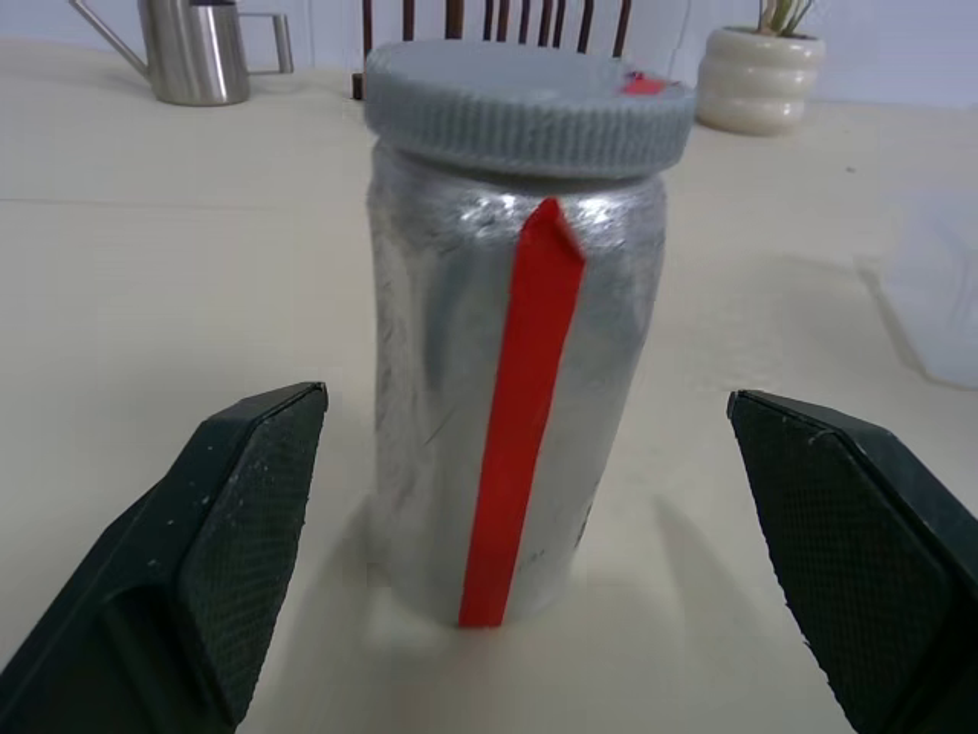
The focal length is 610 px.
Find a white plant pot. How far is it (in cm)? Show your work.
Location: (760, 77)
Opposite edges: (699, 74), (808, 91)
Size in pixels = sqrt((808 - 699)**2 + (91 - 74)**2) = 110 px
True size ~ 9.0 cm
Distance from the camera = focal length * true size / size in pixels = 610 * 9.0 / 110 = 49.9 cm
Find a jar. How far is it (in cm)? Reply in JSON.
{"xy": [515, 367], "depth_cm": 8.0}
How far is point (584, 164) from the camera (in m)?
0.068
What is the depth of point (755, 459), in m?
0.093
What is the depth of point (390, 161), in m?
0.077
